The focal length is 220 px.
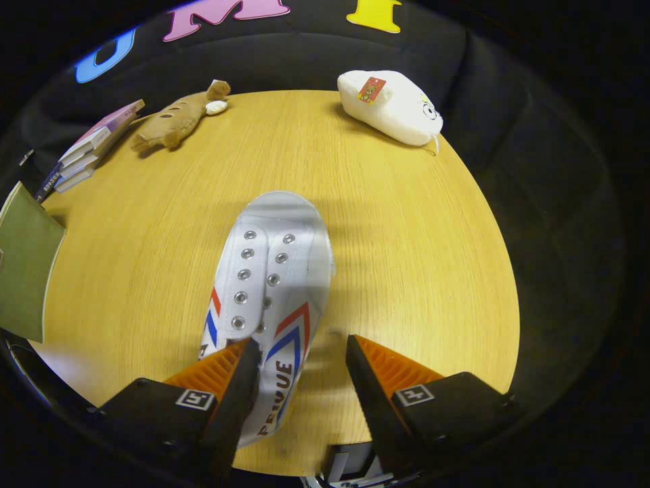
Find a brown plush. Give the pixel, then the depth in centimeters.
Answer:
[179,120], 27.1 centimeters

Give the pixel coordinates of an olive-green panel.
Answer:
[23,264]

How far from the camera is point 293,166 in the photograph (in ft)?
0.88

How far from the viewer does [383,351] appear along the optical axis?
11.7 centimetres

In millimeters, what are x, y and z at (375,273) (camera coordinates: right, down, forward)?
(47, 31, 200)

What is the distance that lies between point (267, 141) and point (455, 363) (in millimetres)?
399

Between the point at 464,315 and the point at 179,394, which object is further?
the point at 464,315

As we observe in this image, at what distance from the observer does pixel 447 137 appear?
616 millimetres

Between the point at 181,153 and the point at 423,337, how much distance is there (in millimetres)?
439

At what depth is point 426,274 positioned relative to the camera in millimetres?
203

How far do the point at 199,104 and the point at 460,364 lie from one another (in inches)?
24.34

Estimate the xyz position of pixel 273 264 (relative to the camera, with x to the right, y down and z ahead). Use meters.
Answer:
(-0.036, 0.017, 0.154)

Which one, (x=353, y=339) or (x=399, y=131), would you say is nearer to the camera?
(x=353, y=339)

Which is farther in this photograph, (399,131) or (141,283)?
(399,131)

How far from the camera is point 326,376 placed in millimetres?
151

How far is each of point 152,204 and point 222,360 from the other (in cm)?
25.8

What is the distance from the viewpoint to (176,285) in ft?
0.59

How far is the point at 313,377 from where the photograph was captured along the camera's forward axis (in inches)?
5.91

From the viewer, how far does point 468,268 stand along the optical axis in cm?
20.8

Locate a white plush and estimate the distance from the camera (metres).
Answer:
(393,104), 0.236 metres

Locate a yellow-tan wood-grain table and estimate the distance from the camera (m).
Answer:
(405, 257), 0.210 m
